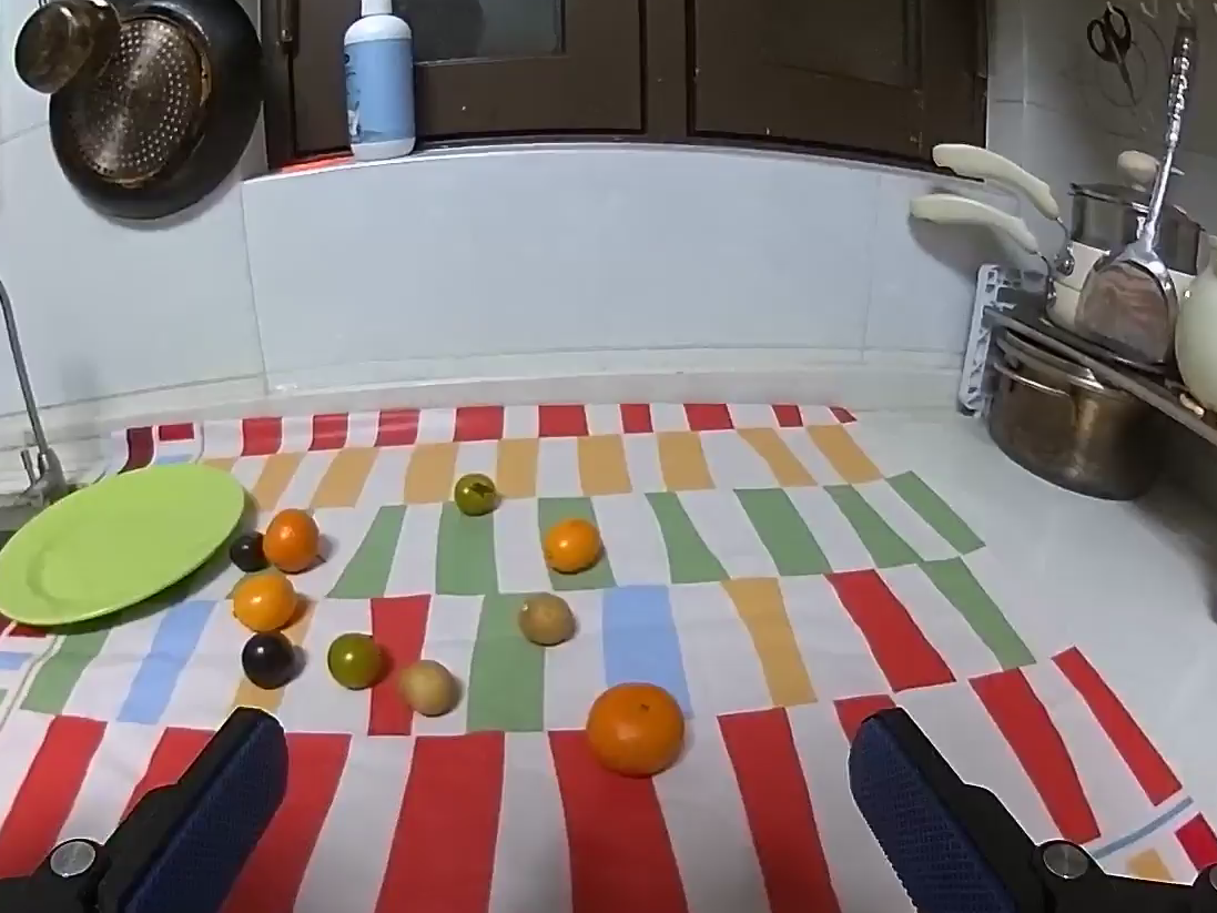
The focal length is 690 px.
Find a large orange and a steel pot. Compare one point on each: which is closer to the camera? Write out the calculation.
Large orange: at (636, 719), depth ≈ 27.4 cm
Steel pot: at (1073, 429), depth ≈ 48.5 cm
Depths: 27.4 < 48.5
Closer: large orange
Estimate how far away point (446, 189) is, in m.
0.534
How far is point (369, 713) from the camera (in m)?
0.314
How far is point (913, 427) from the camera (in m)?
0.613
